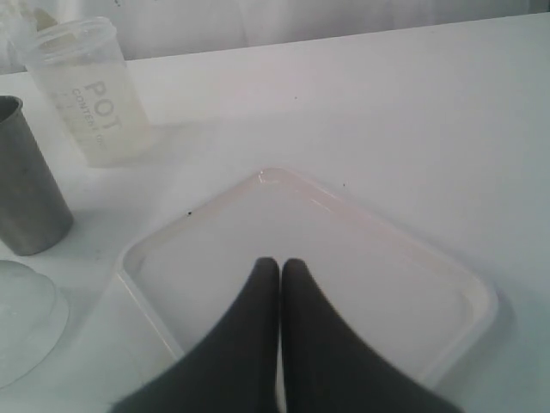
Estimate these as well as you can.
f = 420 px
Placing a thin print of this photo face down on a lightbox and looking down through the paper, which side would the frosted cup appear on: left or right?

right

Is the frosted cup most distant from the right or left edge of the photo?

right

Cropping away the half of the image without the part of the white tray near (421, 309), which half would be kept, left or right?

right

